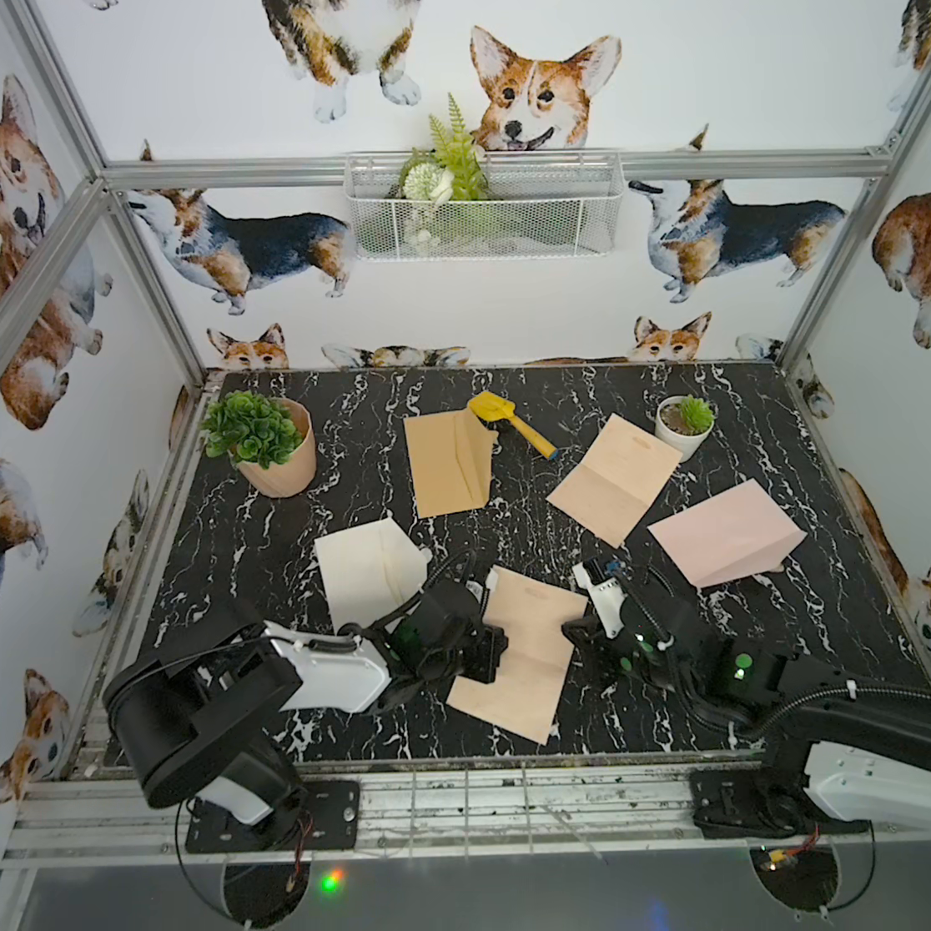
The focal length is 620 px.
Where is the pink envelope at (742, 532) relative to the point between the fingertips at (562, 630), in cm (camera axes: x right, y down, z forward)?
32.0, -9.4, 19.5
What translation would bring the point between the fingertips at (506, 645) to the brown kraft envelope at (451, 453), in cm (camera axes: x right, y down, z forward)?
-8.4, -26.1, 22.2
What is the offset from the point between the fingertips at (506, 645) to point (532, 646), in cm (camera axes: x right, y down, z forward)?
3.7, 0.3, 0.6
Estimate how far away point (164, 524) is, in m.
1.044
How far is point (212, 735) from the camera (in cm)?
44.0
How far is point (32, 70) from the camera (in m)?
0.804
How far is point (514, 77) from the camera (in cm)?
87.2
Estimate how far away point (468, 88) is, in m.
0.878
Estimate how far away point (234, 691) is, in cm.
45.8
